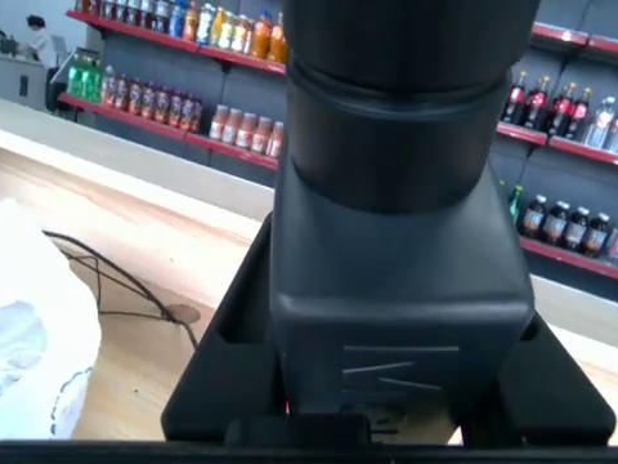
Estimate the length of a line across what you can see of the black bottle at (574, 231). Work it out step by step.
True size ≈ 16.1 cm
Opposite edges: (569, 248), (583, 208)
Apparent size = √((583 - 569)² + (248 - 208)²) = 42 px
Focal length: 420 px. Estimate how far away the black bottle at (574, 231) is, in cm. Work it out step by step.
Depth = focal length × true size / apparent size = 420 × 16.1 / 42 = 161.0 cm
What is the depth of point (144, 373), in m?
0.41
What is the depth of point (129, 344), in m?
0.44
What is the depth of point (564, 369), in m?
0.08
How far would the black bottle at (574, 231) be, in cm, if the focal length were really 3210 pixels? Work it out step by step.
Depth = focal length × true size / apparent size = 3210 × 16.1 / 42 = 1230.5 cm
